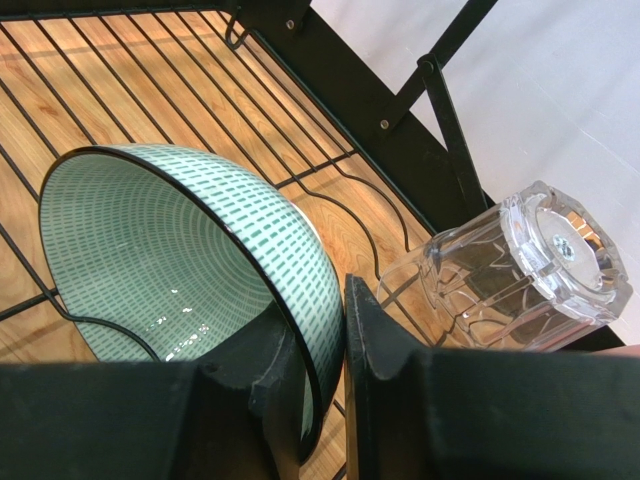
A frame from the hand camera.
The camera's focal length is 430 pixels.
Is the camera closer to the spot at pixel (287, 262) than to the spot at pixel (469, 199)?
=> yes
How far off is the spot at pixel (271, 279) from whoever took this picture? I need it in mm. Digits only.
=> 97
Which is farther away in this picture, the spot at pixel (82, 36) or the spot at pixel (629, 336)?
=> spot at pixel (629, 336)
